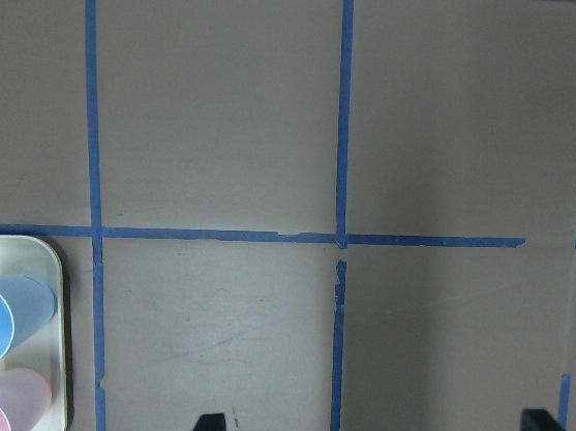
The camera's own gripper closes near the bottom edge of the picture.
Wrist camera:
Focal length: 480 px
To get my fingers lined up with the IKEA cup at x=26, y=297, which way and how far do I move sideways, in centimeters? left 28.1 centimeters
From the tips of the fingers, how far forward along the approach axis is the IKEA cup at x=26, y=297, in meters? ~0.257 meters
